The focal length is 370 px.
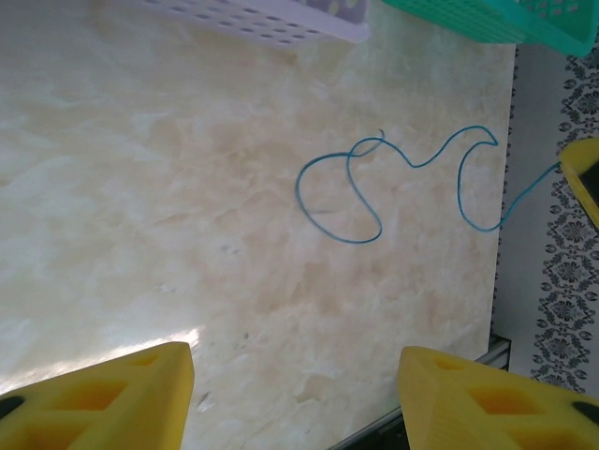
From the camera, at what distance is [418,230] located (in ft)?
1.347

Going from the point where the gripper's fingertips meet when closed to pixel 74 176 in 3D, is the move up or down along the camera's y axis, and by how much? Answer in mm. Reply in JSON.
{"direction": "up", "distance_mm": 63}

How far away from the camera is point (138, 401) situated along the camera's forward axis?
0.211 feet

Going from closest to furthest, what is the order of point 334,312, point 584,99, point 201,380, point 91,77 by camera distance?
1. point 91,77
2. point 201,380
3. point 334,312
4. point 584,99

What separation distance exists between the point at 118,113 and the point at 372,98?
0.222 m

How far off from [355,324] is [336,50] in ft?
0.830

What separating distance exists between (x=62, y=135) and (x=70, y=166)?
0.055ft

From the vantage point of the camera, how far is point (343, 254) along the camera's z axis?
1.125 ft

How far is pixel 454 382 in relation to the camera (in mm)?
71

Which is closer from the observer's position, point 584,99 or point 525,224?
point 584,99

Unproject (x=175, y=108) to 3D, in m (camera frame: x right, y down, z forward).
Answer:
(-0.075, -0.076, 0.233)

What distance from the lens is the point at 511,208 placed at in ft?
1.937

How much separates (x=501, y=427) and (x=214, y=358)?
24.4 centimetres

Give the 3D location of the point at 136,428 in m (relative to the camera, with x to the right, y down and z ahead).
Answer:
(-0.027, 0.035, 0.063)

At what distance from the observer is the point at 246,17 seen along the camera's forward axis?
0.207 m

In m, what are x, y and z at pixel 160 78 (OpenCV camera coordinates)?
(-0.082, -0.092, 0.225)

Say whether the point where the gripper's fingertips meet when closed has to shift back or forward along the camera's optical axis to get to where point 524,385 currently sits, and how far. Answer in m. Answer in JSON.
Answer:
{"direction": "back", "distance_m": 0.024}

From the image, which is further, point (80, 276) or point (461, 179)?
point (461, 179)

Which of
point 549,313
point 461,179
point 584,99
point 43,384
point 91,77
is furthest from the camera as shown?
point 549,313

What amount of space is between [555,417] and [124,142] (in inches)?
9.00

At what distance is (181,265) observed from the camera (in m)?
0.249

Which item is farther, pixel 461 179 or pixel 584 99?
pixel 584 99

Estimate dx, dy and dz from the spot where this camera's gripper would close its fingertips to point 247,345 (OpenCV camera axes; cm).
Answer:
(-3.7, 5.8, 19.6)

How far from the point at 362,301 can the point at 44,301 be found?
0.876ft

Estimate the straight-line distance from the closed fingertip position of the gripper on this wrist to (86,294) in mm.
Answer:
173

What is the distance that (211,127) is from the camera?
9.82 inches

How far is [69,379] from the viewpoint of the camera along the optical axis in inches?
2.78
